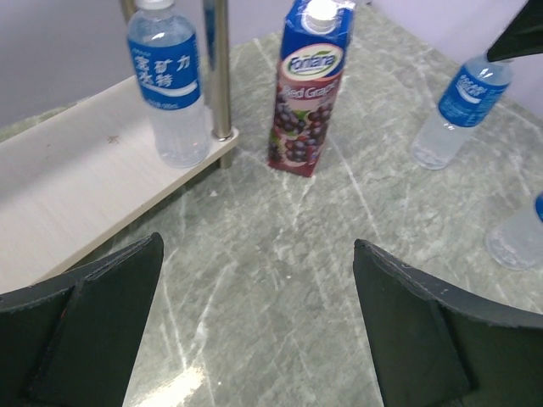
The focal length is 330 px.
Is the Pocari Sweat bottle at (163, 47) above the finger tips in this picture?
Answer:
yes
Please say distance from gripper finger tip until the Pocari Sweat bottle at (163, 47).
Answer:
about 220 millimeters
